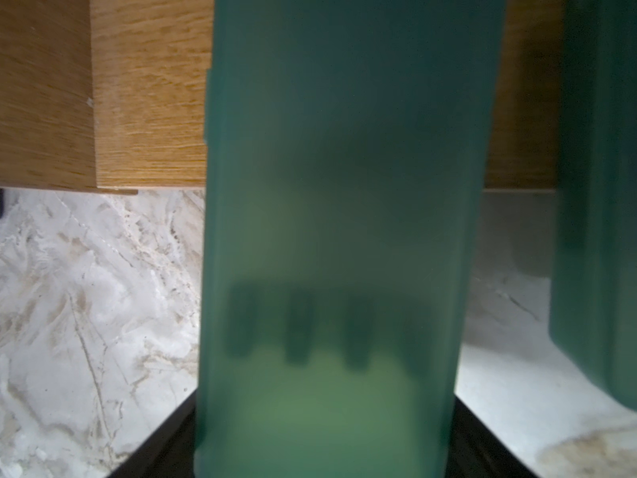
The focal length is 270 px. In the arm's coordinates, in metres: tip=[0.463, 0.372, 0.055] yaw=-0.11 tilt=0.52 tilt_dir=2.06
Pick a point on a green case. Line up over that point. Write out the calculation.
Green case: pixel (630, 324)
Where the gripper would land: (346, 350)
Error right in the image ~ 0.080 m
Error up in the image ~ 0.033 m
Image right, in the arm's axes = (cos(yaw), sin(yaw)) = (cos(-0.11), sin(-0.11)) = (0.994, -0.110)
Image up, in the arm's axes = (-sin(yaw), cos(yaw)) = (0.110, 0.994)
Move = error right * image right + error up * image up = 0.080 * (0.994, -0.110) + 0.033 * (0.110, 0.994) = (0.083, 0.024) m
Target = tip + move = (0.463, 0.372) + (0.083, 0.024) = (0.546, 0.396) m
Distance to move = sqrt(0.083**2 + 0.024**2) = 0.086 m
Lined up already (within 0.02 m)? 0.086 >= 0.02, so no
